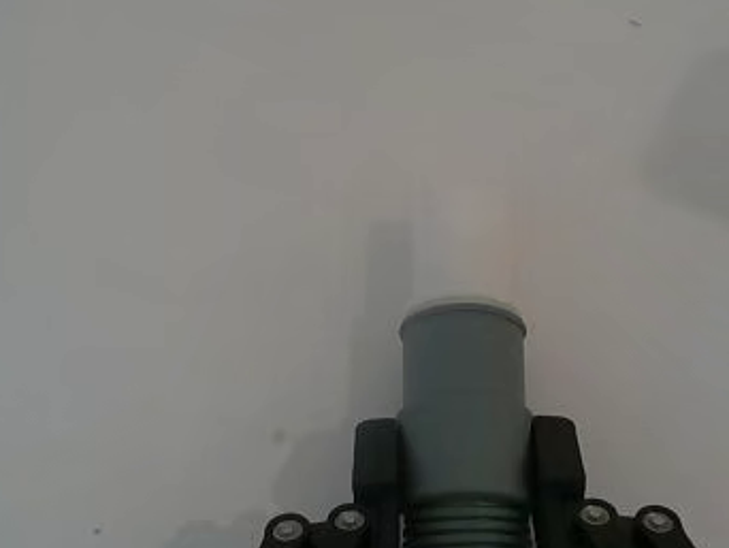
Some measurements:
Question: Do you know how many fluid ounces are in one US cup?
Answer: 8 US fluid ounces.

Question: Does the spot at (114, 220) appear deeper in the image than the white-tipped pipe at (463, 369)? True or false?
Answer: True

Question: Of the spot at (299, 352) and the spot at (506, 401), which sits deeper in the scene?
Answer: spot at (299, 352)

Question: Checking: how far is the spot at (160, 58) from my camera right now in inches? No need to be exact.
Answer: 10

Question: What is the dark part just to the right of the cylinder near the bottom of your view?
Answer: It is one of my black gripper fingers.

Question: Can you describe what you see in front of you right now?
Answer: I see a grey cylindrical object with a ribbed lower part, held between two black gripper fingers at the bottom of the view. Behind it is a plain, pale surface with soft shadows and a few tiny specks.

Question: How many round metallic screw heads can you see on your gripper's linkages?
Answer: Four.

